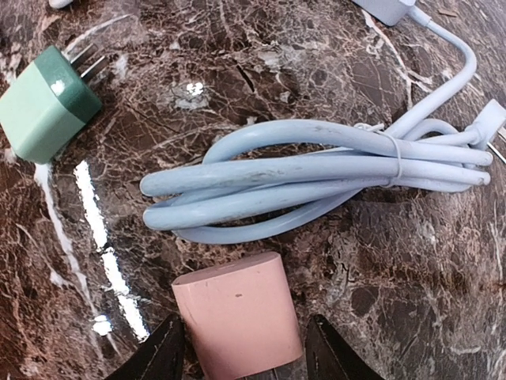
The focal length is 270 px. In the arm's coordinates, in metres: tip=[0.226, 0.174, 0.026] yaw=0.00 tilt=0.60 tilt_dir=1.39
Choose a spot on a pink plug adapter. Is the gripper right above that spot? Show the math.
Pink plug adapter: pixel (236, 305)
Where the gripper would land: (246, 328)
Error right in the image ≈ -0.004 m
Error up in the image ≈ 0.011 m
Image right, in the arm's axes = (cos(yaw), sin(yaw)) = (cos(0.00), sin(0.00)) = (1.000, 0.000)
Image up, in the arm's axes = (-sin(yaw), cos(yaw)) = (0.000, 1.000)
Move = error right · image right + error up · image up = -0.004 · (1.000, 0.000) + 0.011 · (0.000, 1.000) = (-0.004, 0.011) m
Goal = tip + move = (0.226, 0.174) + (-0.004, 0.011) = (0.222, 0.185) m
Distance to move = √((-0.004)² + 0.011²) = 0.012 m
Lined up (within 0.02 m)? 0.012 < 0.02, so yes
